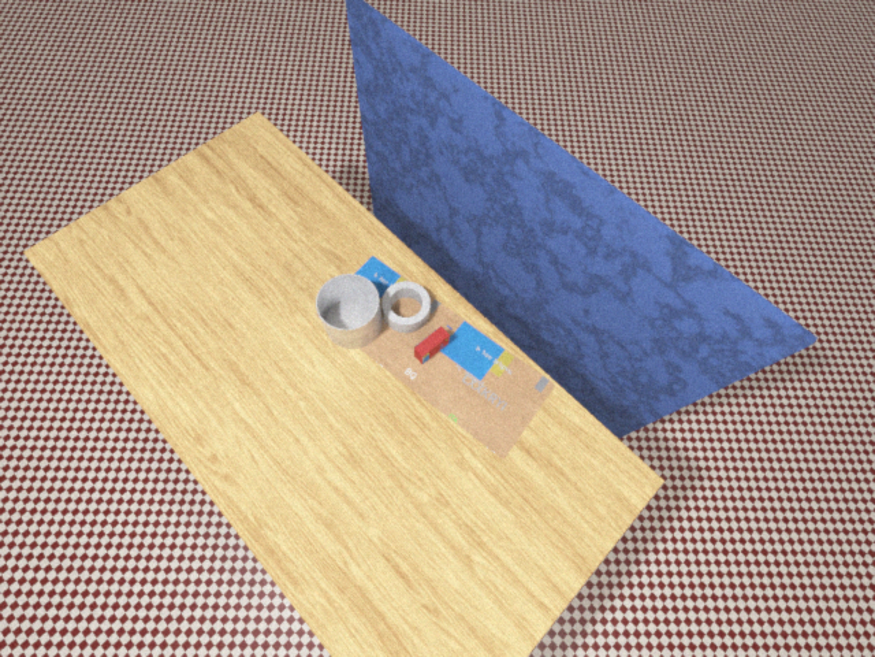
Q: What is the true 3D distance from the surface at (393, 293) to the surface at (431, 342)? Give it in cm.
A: About 15.2 centimetres
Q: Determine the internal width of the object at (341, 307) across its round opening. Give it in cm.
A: About 12.8 centimetres
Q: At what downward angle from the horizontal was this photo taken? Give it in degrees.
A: About 66°
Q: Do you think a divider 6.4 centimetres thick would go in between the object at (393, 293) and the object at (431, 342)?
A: No
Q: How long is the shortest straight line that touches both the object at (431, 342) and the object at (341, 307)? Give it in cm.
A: About 9.7 centimetres
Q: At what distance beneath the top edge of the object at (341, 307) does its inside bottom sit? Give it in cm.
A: About 10.4 centimetres
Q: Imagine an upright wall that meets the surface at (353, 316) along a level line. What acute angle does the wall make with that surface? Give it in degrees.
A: About 90°
